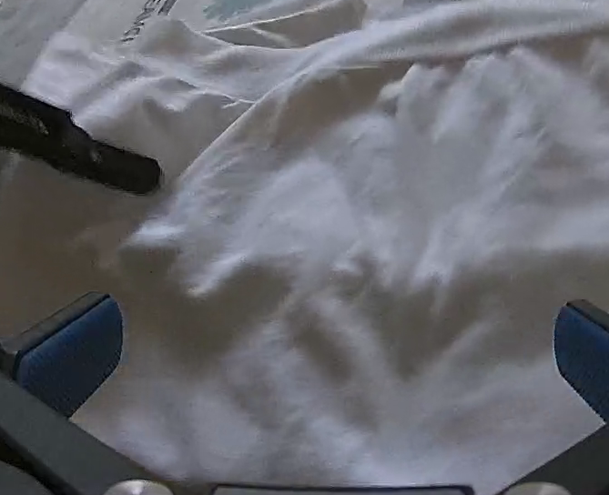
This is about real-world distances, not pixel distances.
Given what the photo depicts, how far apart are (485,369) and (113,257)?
0.189 meters

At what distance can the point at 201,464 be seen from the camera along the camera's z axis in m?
0.246

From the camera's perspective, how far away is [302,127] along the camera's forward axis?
1.038 ft

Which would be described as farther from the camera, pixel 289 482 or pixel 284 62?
pixel 284 62

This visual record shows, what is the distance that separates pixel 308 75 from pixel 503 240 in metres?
0.144

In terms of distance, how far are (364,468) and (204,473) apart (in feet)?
0.208

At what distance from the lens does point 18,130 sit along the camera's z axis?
239 millimetres

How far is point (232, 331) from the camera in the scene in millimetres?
278

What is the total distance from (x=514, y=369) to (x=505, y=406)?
0.013m

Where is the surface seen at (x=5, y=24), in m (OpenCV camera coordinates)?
(-0.344, -0.242, 0.694)

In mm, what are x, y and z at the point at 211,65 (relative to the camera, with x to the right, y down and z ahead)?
(-57, -108, 400)

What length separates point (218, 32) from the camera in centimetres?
44.4

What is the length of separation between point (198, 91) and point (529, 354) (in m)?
0.250

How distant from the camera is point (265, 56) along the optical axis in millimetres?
382

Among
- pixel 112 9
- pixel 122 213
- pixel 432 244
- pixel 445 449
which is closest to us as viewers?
pixel 445 449

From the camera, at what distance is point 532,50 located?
272 millimetres

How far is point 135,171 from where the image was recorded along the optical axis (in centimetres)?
27.4

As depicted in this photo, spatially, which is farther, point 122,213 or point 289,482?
point 122,213

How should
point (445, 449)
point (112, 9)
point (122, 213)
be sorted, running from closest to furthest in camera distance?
point (445, 449) → point (122, 213) → point (112, 9)

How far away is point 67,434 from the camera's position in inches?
2.93

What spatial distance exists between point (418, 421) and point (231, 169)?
0.512 feet

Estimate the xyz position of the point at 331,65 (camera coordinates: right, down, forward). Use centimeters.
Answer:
(1.3, -8.9, 32.7)
